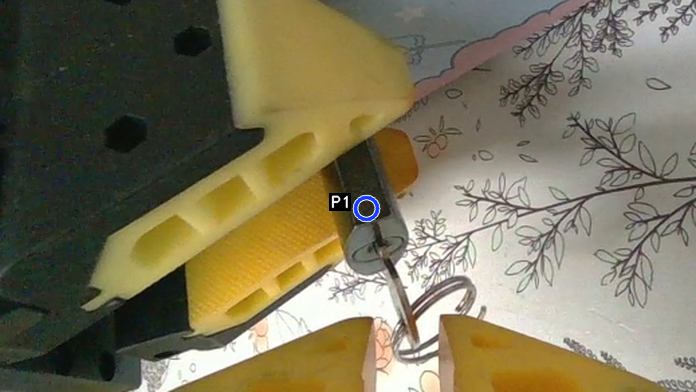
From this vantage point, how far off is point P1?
about 3.7 in
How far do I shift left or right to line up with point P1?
0.3 in to the left
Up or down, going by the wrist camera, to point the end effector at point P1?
up
